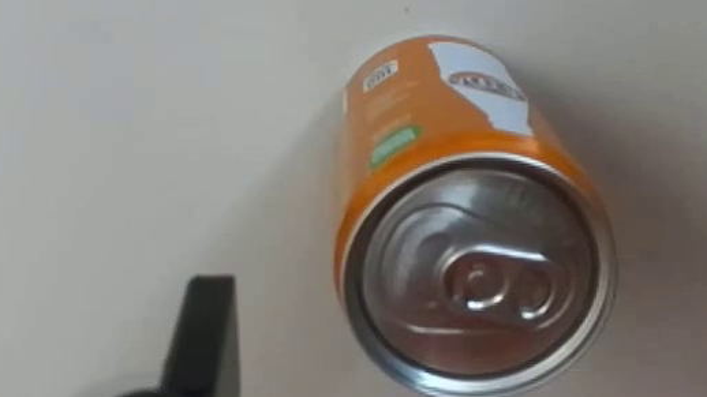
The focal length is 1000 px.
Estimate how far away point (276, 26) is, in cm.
27.8
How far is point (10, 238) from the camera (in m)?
0.301
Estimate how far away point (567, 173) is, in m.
0.185
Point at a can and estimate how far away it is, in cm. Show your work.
Pixel: (475, 257)
Endpoints: (341, 212), (609, 225)
Span in the image = √((609 - 341)² + (225 - 212)²) = 268 px
Real span ≈ 5.0 cm
Distance = focal length · real span / span in the image = 1000 · 5.0 / 268 = 18.7 cm
